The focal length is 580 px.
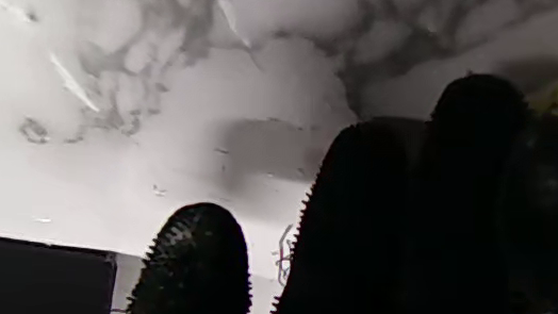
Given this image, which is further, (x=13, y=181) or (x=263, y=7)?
(x=13, y=181)

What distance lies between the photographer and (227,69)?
0.108m

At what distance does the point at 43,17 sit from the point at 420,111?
0.216 ft

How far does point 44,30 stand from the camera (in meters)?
0.102

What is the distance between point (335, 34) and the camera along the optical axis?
0.327 ft

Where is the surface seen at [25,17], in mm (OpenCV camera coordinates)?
(-37, -20, 101)

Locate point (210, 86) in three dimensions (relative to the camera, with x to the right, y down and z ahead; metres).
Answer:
(-0.012, -0.012, 0.112)

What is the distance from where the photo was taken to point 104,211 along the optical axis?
0.497 feet

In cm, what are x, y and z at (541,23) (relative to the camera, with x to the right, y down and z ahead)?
(4.4, -2.3, 9.5)

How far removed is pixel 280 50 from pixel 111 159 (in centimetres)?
4.9

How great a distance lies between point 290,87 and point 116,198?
0.189 feet

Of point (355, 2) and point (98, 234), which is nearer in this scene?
point (355, 2)

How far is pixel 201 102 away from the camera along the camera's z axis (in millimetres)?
116

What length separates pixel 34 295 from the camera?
0.158m

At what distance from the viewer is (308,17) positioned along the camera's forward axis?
0.098 metres

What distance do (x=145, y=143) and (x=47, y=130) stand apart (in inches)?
0.70

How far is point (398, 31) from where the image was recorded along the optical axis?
0.099m

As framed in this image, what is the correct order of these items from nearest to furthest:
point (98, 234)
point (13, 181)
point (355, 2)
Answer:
1. point (355, 2)
2. point (13, 181)
3. point (98, 234)

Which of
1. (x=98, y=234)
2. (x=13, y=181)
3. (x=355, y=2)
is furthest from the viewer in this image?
(x=98, y=234)

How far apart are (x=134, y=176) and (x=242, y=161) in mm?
25

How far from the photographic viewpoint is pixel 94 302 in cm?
16.2

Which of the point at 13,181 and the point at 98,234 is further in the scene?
the point at 98,234
